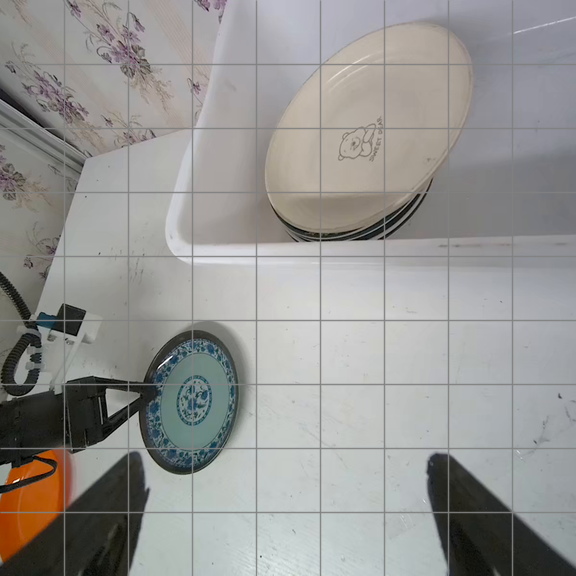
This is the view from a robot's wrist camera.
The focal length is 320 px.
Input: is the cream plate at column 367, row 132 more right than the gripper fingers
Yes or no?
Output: yes
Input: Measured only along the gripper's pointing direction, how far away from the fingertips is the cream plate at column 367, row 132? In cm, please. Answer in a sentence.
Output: The approach-axis offset between the TCP and the cream plate at column 367, row 132 is 27.5 cm.
